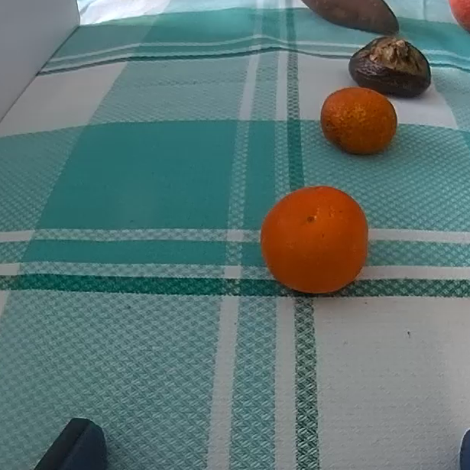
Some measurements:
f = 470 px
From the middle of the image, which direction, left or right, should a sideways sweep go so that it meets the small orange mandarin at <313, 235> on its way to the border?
right
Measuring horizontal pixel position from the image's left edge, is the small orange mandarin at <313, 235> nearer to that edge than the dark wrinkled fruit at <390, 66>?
yes
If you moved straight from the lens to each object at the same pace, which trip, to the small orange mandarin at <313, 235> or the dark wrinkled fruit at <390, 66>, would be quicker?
the small orange mandarin
